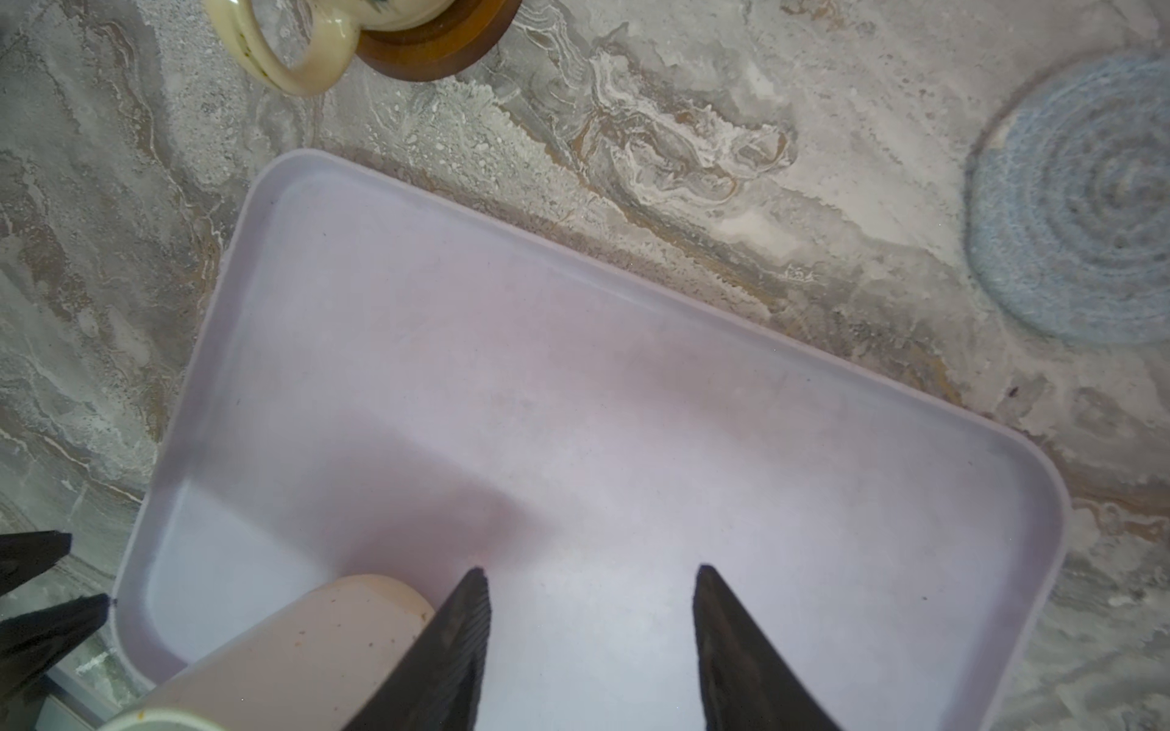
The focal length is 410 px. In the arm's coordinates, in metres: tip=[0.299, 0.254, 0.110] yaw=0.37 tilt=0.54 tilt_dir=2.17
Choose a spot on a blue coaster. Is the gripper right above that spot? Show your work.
Blue coaster: pixel (1070, 181)
Going straight down, the gripper lands at: (615, 491)
Offset right in the image ≈ 0.180 m
Offset up in the image ≈ 0.120 m
Image right, in the arm's axes = (cos(yaw), sin(yaw)) = (cos(0.37), sin(0.37)) = (0.932, 0.362)
Image up, in the arm's axes = (-sin(yaw), cos(yaw)) = (-0.362, 0.932)
Move = offset right * image right + offset up * image up = 0.180 * (0.932, 0.362) + 0.120 * (-0.362, 0.932) = (0.124, 0.177) m
New position = tip + move = (0.299, 0.254) + (0.124, 0.177) = (0.423, 0.431) m
Length of the move = sqrt(0.124^2 + 0.177^2) = 0.216 m
Lined up (within 0.02 m)? 0.216 >= 0.02, so no
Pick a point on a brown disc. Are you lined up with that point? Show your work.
Brown disc: pixel (428, 52)
Going straight down, the gripper lands at: (615, 491)
Offset right in the image ≈ -0.089 m
Offset up in the image ≈ 0.194 m
Image right, in the arm's axes = (cos(yaw), sin(yaw)) = (cos(0.37), sin(0.37)) = (0.932, 0.362)
Image up, in the arm's axes = (-sin(yaw), cos(yaw)) = (-0.362, 0.932)
Move = offset right * image right + offset up * image up = -0.089 * (0.932, 0.362) + 0.194 * (-0.362, 0.932) = (-0.153, 0.149) m
New position = tip + move = (0.299, 0.254) + (-0.153, 0.149) = (0.146, 0.403) m
Length of the move = sqrt((-0.153)^2 + 0.149^2) = 0.214 m
Lined up (within 0.02 m)? 0.214 >= 0.02, so no
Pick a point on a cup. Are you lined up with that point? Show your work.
Cup: pixel (319, 67)
Going straight down, the gripper lands at: (615, 491)
Offset right in the image ≈ -0.118 m
Offset up in the image ≈ 0.165 m
Image right, in the arm's axes = (cos(yaw), sin(yaw)) = (cos(0.37), sin(0.37)) = (0.932, 0.362)
Image up, in the arm's axes = (-sin(yaw), cos(yaw)) = (-0.362, 0.932)
Move = offset right * image right + offset up * image up = -0.118 * (0.932, 0.362) + 0.165 * (-0.362, 0.932) = (-0.170, 0.111) m
New position = tip + move = (0.299, 0.254) + (-0.170, 0.111) = (0.129, 0.365) m
Length of the move = sqrt((-0.170)^2 + 0.111^2) = 0.203 m
Lined up (within 0.02 m)? 0.203 >= 0.02, so no
